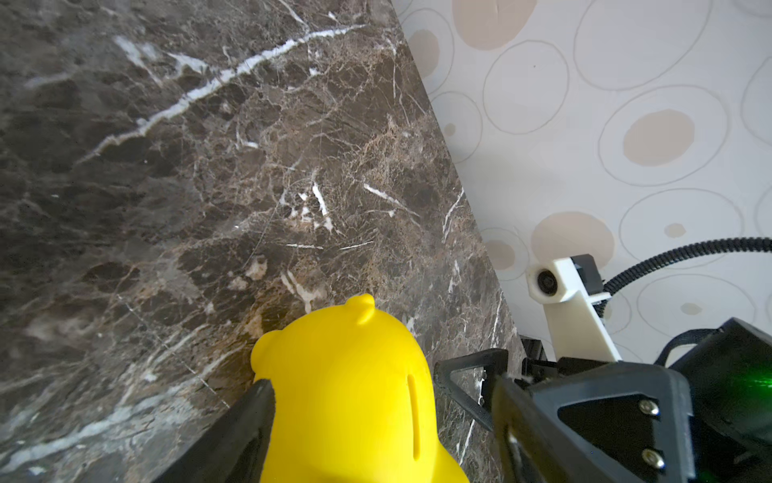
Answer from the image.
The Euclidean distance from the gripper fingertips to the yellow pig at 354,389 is 3.0 cm.
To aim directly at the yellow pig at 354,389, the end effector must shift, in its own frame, down.
